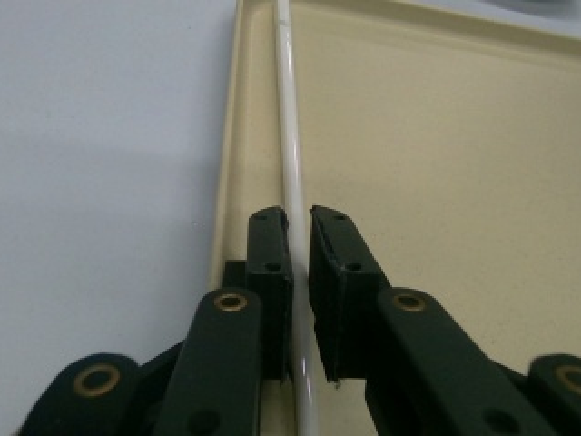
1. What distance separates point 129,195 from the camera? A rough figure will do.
About 12 cm
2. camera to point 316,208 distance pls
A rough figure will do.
About 10 cm
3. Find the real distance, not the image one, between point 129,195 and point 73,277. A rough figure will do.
About 3 cm
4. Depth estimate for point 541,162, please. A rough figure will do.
About 18 cm
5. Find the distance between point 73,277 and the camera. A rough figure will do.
About 10 cm
